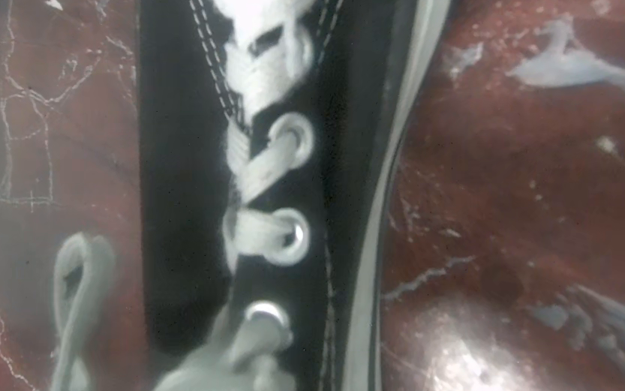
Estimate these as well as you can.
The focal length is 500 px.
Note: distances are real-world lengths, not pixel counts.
**How far from the spot at pixel column 467, row 85 is the spot at pixel column 464, row 346? Answer in a sentence.**
From the spot at pixel column 464, row 346 to the spot at pixel column 467, row 85 it is 59 mm.

**Along the viewing direction, how far away is the spot at pixel column 232, row 3? Answer in a sentence.**
The distance from the camera to the spot at pixel column 232, row 3 is 104 mm.

**I need the actual distance from the spot at pixel column 232, row 3 to the spot at pixel column 381, row 290, not the on-screen one. Answer in a sentence.**
The distance of the spot at pixel column 232, row 3 from the spot at pixel column 381, row 290 is about 79 mm.

